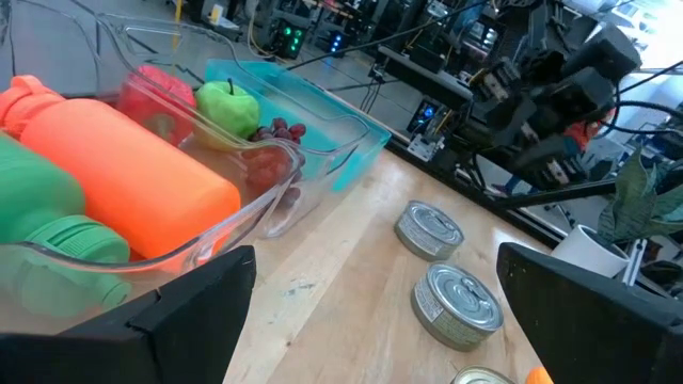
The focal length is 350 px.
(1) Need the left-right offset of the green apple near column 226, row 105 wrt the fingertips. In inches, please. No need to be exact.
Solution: left 6 inches
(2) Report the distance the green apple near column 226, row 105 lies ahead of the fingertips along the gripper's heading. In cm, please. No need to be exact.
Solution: 29 centimeters
